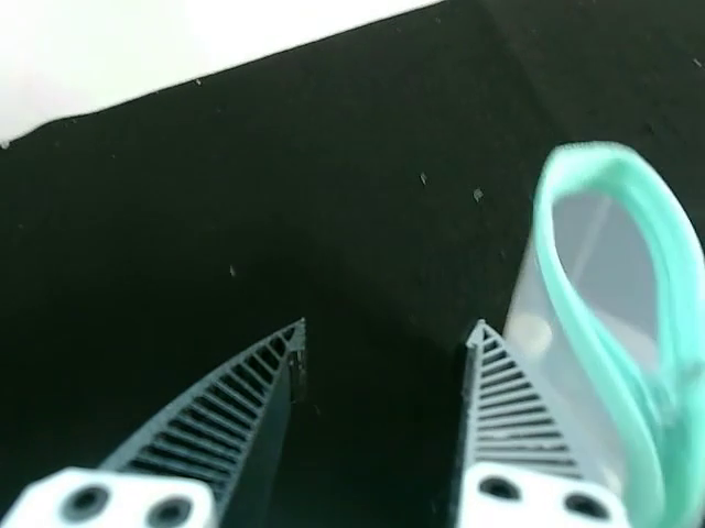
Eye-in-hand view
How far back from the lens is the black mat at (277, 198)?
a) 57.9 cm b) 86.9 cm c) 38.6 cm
c
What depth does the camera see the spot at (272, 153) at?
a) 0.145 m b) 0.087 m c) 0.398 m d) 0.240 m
c
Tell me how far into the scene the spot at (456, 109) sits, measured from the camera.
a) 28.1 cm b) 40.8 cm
b
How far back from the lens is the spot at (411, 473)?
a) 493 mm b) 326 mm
b
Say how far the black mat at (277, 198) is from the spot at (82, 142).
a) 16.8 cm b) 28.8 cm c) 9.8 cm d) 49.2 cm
a
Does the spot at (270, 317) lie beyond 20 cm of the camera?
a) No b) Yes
b
